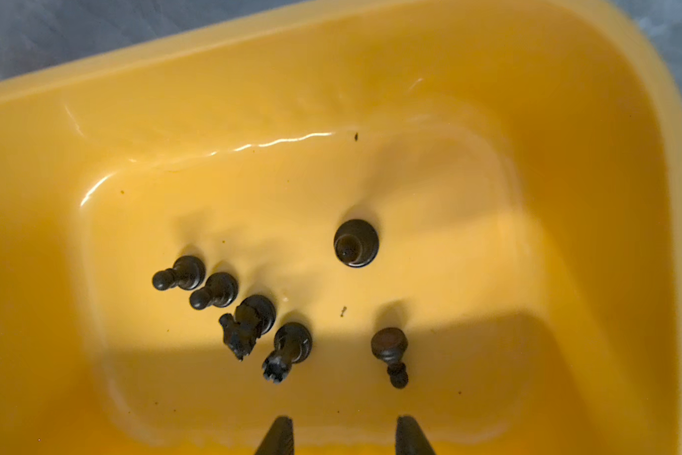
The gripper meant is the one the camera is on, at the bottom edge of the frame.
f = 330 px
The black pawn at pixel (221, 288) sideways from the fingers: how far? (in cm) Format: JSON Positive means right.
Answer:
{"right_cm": -5.4}
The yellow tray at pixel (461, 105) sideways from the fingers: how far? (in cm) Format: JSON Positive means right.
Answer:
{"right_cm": 4.8}
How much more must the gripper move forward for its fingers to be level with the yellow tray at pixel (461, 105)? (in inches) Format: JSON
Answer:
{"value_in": 3.0}
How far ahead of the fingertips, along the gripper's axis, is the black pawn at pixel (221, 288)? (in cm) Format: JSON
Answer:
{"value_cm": 6.7}
